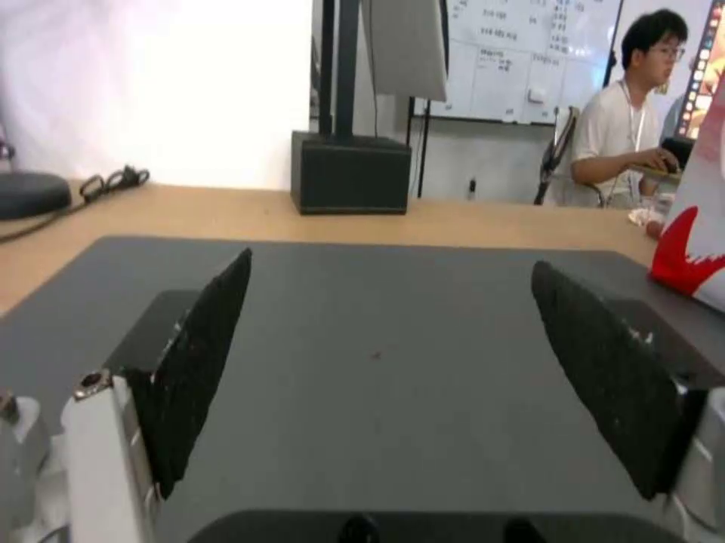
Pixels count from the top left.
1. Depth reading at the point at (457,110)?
2834 mm
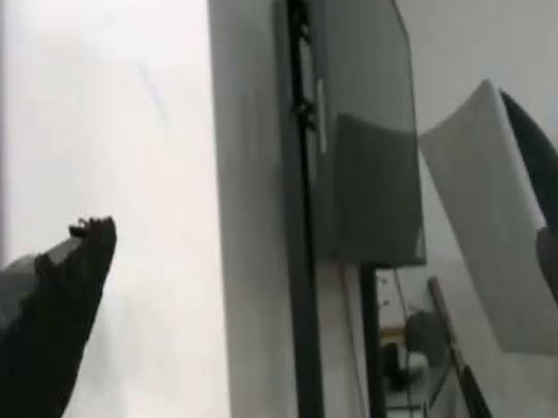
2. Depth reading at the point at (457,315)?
2746 mm
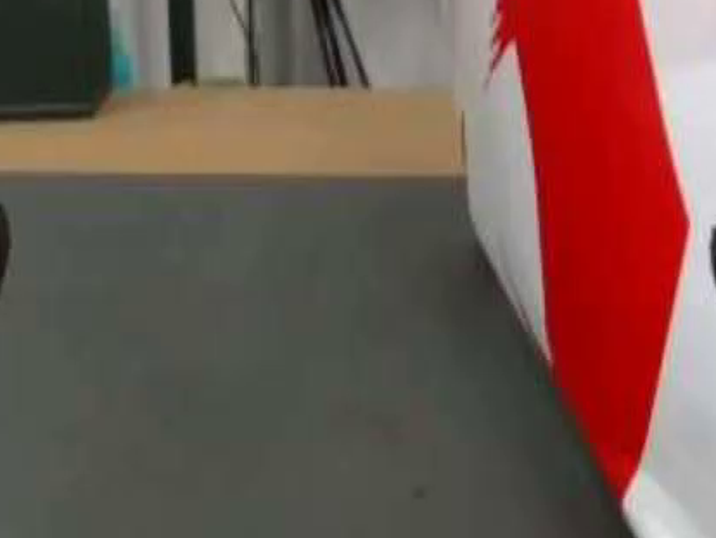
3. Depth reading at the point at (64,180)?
545 mm
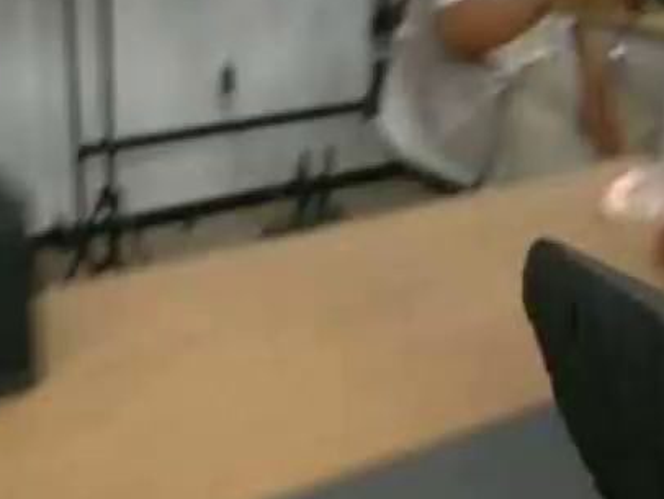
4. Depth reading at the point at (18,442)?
445 mm
